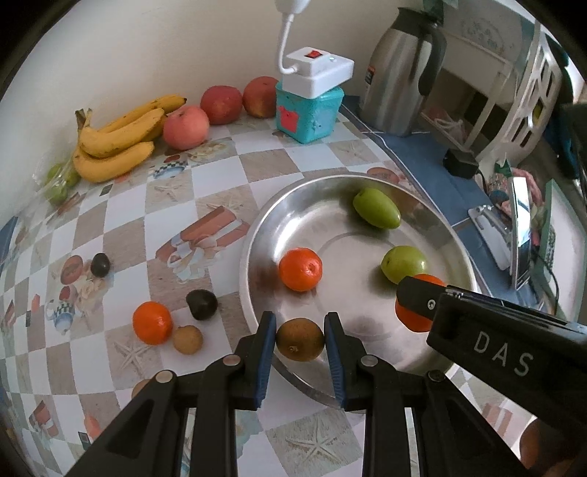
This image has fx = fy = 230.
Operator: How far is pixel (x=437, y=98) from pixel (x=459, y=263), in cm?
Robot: It comes to 64.7cm.
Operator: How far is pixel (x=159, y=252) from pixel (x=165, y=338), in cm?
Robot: It comes to 9.6cm.
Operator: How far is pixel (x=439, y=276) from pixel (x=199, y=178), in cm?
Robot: It comes to 31.1cm.
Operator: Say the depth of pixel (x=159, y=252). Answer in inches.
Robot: It's roughly 8.1in from the lens.
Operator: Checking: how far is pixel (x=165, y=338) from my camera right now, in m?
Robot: Its depth is about 0.154m.
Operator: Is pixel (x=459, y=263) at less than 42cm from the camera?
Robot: Yes.
